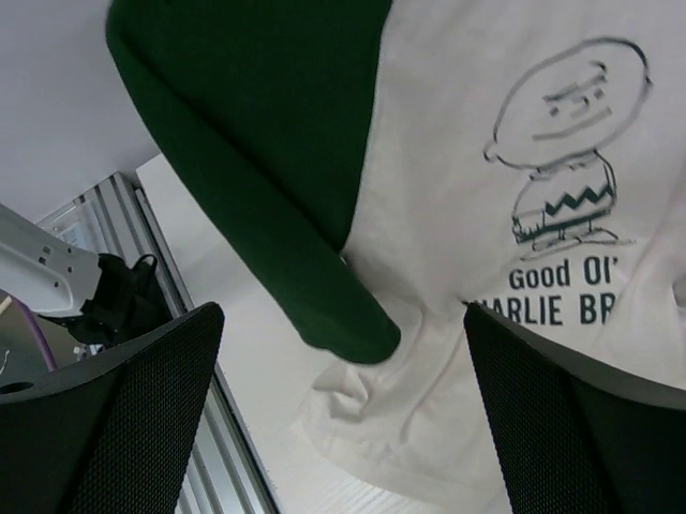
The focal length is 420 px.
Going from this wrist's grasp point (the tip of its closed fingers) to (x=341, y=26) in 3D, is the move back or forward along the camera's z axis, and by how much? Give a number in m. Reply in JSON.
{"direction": "forward", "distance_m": 0.082}

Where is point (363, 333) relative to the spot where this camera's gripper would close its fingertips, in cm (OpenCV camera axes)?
(1.4, 4.0, 17.7)

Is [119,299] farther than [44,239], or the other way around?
[119,299]

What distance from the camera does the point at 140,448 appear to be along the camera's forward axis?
9.4cm

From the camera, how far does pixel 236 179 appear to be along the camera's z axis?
0.243 meters

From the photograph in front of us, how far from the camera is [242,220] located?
0.251 metres

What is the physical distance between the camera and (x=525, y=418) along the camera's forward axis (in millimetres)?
101

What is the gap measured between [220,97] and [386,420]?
324 mm

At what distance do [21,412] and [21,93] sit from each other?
668mm

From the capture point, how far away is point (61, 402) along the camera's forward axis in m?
0.069

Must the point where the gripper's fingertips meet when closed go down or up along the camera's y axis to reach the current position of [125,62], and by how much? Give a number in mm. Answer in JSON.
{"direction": "up", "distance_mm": 114}

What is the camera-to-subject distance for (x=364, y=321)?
0.321 m

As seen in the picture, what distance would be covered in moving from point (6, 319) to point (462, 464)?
65.8 centimetres

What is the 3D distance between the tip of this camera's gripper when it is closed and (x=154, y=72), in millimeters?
161

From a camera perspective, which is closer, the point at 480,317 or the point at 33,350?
the point at 480,317

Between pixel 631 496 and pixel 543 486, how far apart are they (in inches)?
1.11

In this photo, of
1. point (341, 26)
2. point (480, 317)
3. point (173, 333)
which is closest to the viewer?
point (173, 333)

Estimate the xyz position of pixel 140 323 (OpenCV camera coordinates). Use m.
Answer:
(-0.244, 0.075, 0.490)

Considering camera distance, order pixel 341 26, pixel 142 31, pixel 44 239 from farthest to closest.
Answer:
1. pixel 44 239
2. pixel 341 26
3. pixel 142 31

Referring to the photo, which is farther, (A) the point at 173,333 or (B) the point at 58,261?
(B) the point at 58,261

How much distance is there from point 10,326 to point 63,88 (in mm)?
350

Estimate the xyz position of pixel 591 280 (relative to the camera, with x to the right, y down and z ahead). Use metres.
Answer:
(0.235, 0.019, 0.402)

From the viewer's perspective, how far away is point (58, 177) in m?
0.657

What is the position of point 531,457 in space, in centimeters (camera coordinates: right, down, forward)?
(4.3, 4.7, 9.8)

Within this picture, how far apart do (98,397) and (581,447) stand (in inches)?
3.56

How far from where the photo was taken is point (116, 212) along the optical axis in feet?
2.171

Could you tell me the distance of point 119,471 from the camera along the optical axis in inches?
3.35
